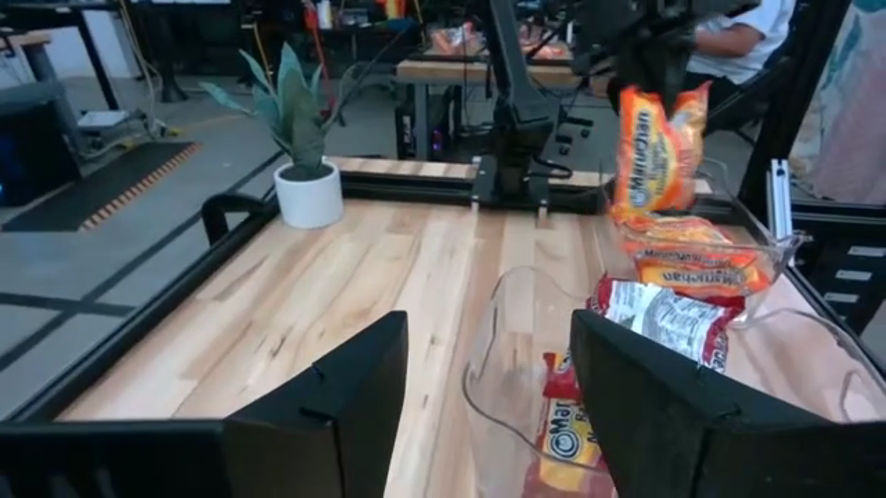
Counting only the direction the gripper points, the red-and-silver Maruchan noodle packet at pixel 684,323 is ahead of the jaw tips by 19.9 cm.
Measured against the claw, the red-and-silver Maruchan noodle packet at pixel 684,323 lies right.
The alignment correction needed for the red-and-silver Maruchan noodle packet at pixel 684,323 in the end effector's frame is 16.6 cm to the right and 10.7 cm down.
